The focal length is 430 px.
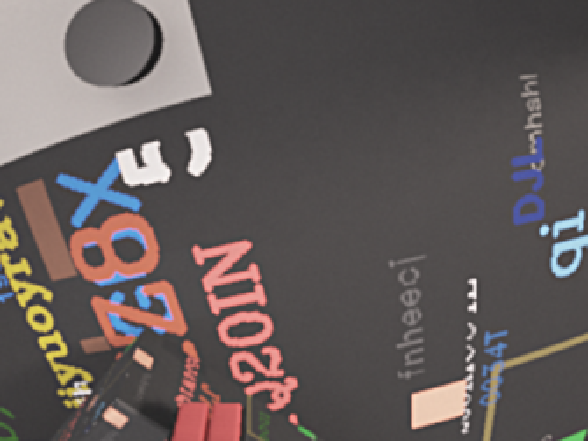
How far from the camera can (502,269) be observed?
137mm

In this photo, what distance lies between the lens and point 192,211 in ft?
0.402

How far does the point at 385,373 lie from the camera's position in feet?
0.479

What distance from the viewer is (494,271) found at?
0.449 ft

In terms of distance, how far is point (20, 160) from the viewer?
0.112 meters

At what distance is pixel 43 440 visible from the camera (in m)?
0.147

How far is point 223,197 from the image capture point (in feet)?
0.401

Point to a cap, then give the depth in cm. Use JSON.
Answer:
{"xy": [113, 41], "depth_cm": 9.5}

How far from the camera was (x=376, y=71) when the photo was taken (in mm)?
114

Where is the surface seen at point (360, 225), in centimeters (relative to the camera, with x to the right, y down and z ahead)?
(2.0, 0.1, 12.8)

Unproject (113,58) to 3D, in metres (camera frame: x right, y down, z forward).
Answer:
(-0.044, -0.041, 0.096)
